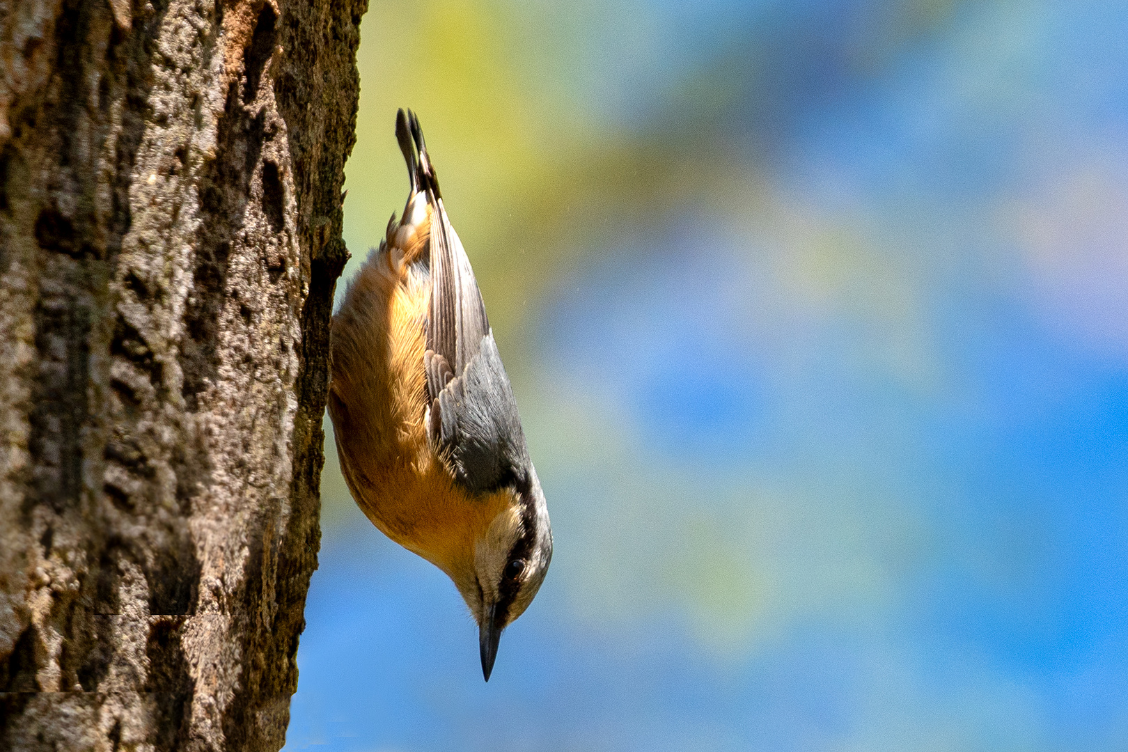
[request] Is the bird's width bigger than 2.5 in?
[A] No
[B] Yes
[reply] [A]
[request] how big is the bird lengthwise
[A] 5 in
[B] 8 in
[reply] [A]
